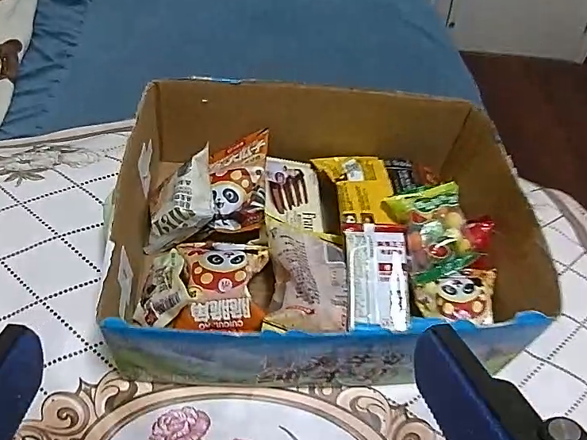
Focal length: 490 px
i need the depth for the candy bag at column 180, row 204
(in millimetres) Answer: About 409 mm.
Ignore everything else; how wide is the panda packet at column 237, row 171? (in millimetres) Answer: About 50 mm.
